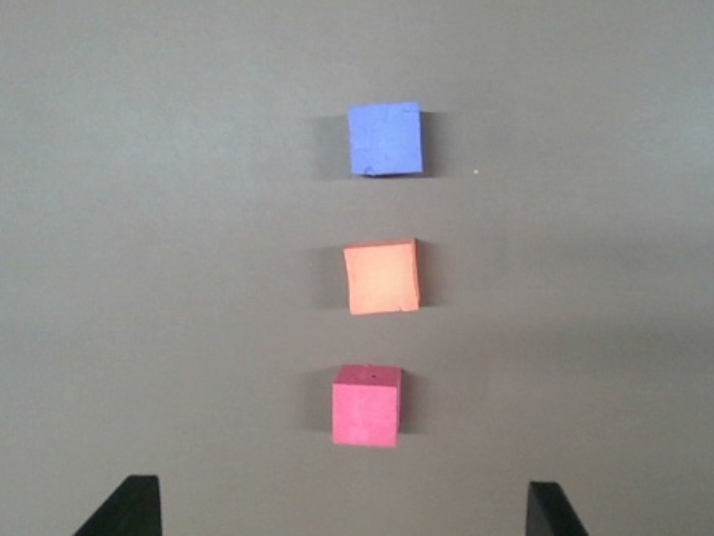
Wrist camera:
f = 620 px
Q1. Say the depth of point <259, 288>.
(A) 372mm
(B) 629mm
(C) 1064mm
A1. (B) 629mm

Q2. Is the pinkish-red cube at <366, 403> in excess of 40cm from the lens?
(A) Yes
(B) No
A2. (A) Yes

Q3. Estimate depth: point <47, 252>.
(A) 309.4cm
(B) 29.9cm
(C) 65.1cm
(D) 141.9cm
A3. (C) 65.1cm

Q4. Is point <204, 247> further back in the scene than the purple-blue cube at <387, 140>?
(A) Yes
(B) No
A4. (A) Yes

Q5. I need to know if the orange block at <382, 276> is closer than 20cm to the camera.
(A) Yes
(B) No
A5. (B) No

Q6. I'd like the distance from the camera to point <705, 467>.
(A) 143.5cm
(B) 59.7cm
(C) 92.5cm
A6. (B) 59.7cm

